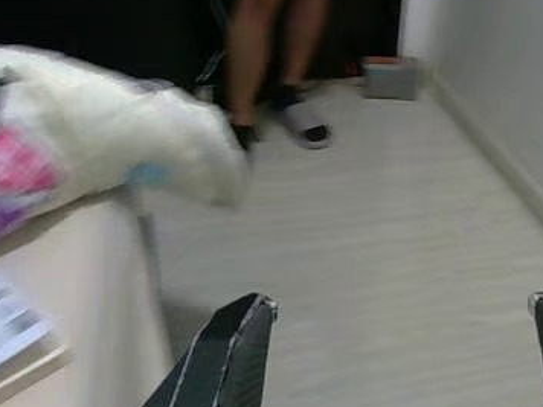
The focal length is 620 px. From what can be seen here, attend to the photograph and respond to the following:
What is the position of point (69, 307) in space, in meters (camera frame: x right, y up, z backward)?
(-0.186, -0.097, -0.615)

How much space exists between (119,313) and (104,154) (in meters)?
0.167

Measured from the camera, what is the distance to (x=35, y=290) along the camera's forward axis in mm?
629

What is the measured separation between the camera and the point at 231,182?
860 millimetres

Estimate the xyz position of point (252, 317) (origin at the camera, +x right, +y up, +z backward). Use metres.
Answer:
(-0.003, -0.018, -0.099)

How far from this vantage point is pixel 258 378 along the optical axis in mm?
99

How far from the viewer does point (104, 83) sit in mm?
695

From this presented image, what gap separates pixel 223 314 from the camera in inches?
3.97

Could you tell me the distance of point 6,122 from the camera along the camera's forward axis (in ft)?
2.103

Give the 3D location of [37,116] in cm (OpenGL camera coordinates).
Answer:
(-22.8, 8.6, -65.5)

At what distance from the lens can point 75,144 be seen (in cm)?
67.4

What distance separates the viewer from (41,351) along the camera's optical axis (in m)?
0.568

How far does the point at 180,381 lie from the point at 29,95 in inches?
24.71

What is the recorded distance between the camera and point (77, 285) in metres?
0.640
